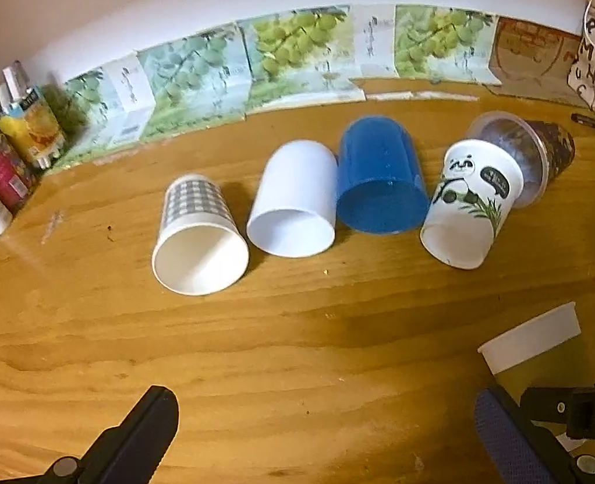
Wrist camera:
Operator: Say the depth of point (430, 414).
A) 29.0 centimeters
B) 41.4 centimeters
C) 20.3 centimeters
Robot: C) 20.3 centimeters
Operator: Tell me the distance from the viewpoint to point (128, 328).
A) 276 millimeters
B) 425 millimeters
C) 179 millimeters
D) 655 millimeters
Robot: A) 276 millimeters
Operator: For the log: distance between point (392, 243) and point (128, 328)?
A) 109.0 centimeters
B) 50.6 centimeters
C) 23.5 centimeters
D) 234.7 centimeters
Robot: C) 23.5 centimeters
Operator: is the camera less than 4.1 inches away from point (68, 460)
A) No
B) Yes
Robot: B) Yes
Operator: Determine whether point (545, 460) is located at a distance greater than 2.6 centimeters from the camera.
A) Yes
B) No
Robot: A) Yes
